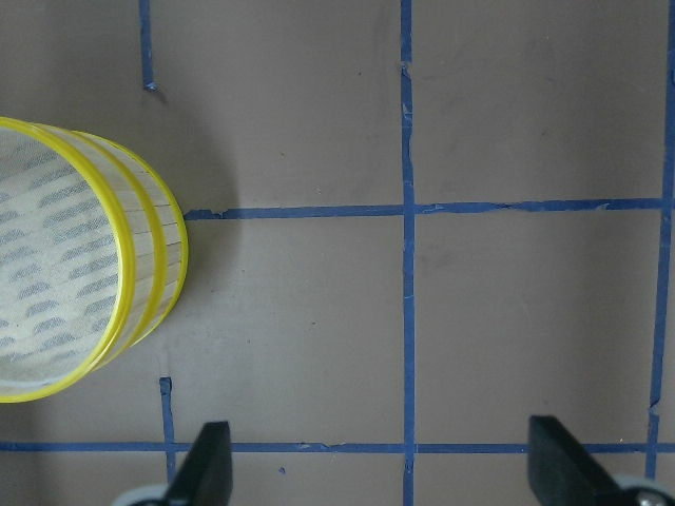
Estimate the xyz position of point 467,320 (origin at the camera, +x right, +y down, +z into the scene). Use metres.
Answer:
(0.123, 0.065, 0.472)

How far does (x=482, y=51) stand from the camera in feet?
1.454

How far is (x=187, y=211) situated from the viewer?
1.569 ft

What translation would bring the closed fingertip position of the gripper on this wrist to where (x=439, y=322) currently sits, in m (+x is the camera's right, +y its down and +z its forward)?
(0.084, 0.009, 0.314)

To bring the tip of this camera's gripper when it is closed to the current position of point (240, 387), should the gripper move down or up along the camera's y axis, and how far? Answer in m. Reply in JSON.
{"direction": "down", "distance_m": 0.078}

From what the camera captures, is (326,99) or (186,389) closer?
(326,99)

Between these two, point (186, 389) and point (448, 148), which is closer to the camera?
point (448, 148)

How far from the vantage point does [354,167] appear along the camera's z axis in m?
0.463

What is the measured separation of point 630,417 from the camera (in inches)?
18.77

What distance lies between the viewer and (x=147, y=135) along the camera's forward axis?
1.548ft

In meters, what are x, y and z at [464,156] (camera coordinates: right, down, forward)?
(0.115, -0.089, 0.453)

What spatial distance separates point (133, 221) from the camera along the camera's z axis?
1.263ft

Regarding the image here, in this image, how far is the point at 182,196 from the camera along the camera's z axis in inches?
18.77

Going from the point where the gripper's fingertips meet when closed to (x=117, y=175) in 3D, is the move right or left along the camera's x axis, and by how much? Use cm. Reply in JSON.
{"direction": "left", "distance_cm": 19.1}

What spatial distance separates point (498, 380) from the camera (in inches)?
18.84

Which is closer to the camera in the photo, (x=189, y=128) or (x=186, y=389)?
(x=189, y=128)

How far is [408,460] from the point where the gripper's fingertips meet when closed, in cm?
37.3

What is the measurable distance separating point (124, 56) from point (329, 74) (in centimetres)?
19.5

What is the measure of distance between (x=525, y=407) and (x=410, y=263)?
183mm

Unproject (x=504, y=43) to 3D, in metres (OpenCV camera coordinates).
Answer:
(0.149, -0.189, 0.441)

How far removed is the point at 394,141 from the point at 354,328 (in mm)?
183

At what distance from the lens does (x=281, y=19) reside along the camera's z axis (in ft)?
1.481

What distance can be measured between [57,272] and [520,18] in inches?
18.83

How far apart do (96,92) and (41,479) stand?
1.339 ft

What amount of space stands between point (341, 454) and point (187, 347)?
0.624 ft
